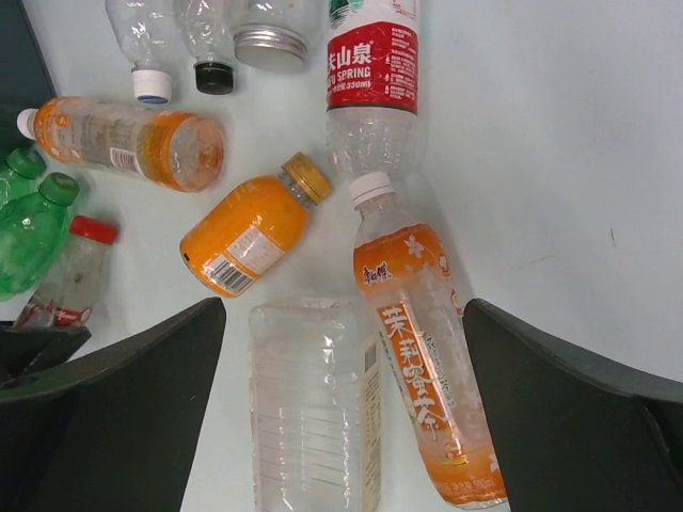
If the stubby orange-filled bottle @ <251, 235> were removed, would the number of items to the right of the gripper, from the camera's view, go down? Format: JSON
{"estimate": "no"}
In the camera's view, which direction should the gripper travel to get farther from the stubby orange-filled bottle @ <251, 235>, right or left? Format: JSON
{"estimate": "right"}
